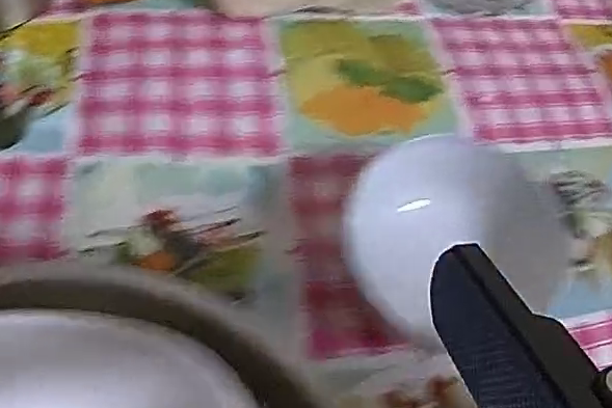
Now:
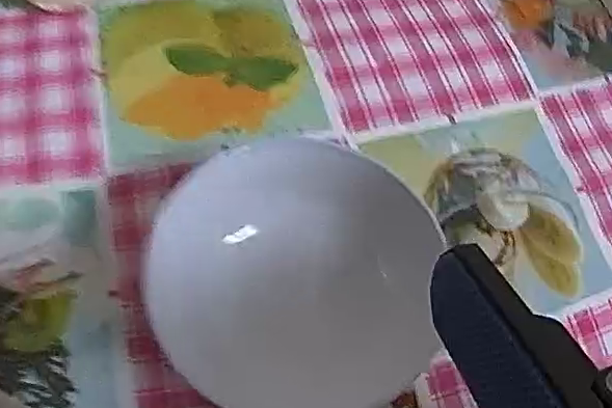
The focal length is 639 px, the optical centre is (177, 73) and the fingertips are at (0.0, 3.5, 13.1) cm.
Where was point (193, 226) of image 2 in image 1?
[379, 198]
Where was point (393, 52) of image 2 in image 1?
[512, 87]
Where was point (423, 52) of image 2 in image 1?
[535, 90]
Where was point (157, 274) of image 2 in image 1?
[351, 232]
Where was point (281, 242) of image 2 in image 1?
[449, 218]
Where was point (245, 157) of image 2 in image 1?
[420, 147]
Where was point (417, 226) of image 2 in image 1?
[542, 222]
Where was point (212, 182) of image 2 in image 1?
[392, 166]
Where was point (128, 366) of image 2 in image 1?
[300, 312]
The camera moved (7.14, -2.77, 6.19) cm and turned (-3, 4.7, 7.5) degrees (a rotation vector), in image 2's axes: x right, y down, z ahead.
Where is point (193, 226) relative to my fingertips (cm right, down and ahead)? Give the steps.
In image 1: (379, 198)
Lens distortion: too large to triangulate
Estimated depth ≈ 24.4 cm
Right of the camera ≈ 0.6 cm
Down from the camera ≈ 6.0 cm
Offset = (right, down, depth) - fingertips = (0.6, 6.0, 24.4) - (0.0, 3.5, 13.1) = (0.6, 2.5, 11.3) cm
Between the fingers? no
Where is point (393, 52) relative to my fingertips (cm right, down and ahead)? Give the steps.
In image 1: (512, 87)
Lens distortion: too large to triangulate
Estimated depth ≈ 35.1 cm
Right of the camera ≈ 12.3 cm
Down from the camera ≈ -1.2 cm
Offset = (right, down, depth) - fingertips = (12.3, -1.2, 35.1) - (0.0, 3.5, 13.1) = (12.3, -4.7, 22.0) cm
Between the fingers? no
